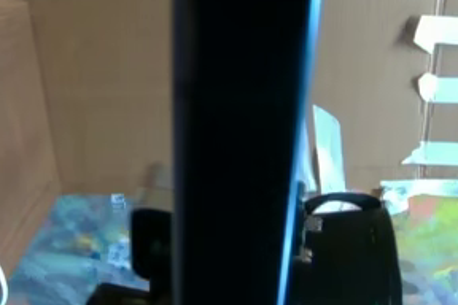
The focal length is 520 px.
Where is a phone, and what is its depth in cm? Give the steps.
Position in the image: (240, 88)
Opposite edges: (174, 134), (301, 135)
Span in pixels = sqrt((301 - 174)**2 + (135 - 134)**2) = 127 px
True span ~ 1.2 cm
Distance from the camera = focal length * true span / span in pixels = 520 * 1.2 / 127 = 4.9 cm
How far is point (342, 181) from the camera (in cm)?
107.0
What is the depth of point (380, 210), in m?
0.269
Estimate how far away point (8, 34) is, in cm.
85.7
